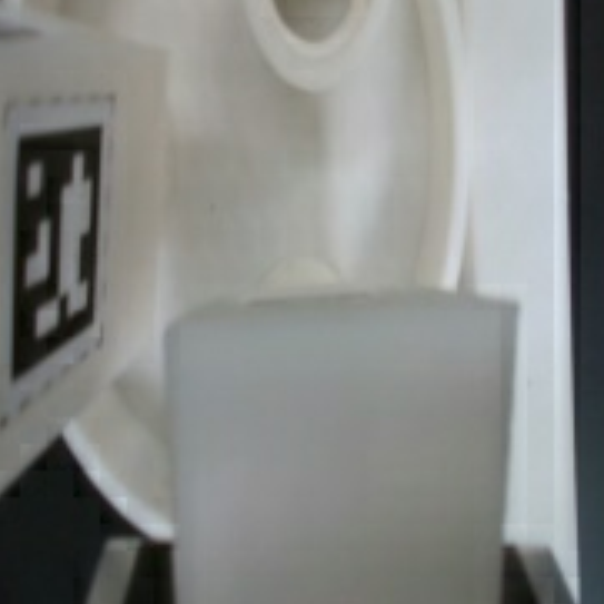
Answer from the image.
Q: What's nearer the camera in this picture, the spot at (41,171) or the spot at (392,101)?
A: The spot at (41,171)
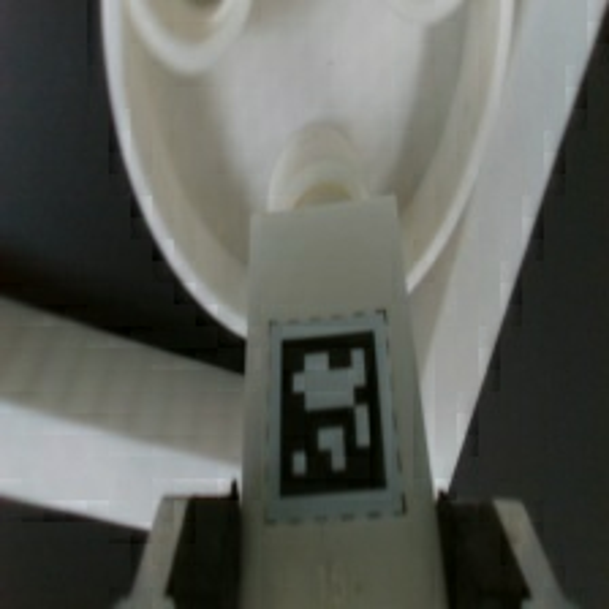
Q: What's nearer the camera in this picture, the spot at (553,53) or the spot at (433,466)?
A: The spot at (553,53)
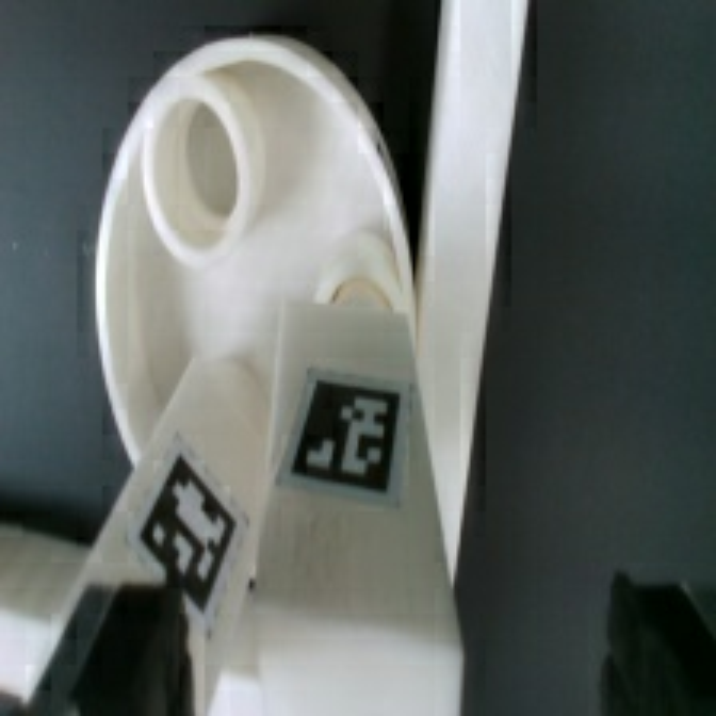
Q: What's nearer the camera in this picture, the spot at (564,244) or the spot at (266,596)?
A: The spot at (266,596)
